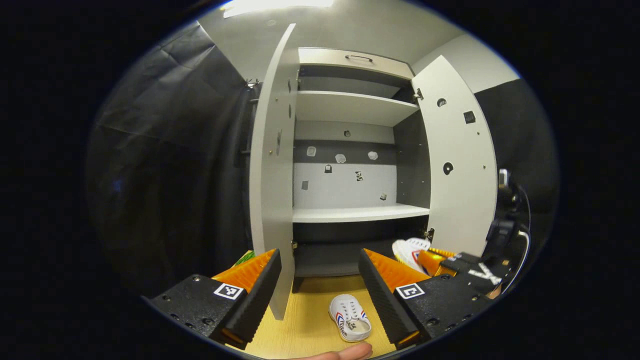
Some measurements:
depth from camera for the spot at pixel (x=251, y=135)
Reply in plain English.

I'd say 1.012 m.

Report the depth value at the shoe cabinet at (x=350, y=164). Reply in plain English.

Close to 0.757 m.

Depth to the spot at pixel (x=397, y=176), please. Reply in plain English.

It's roughly 0.745 m from the lens.

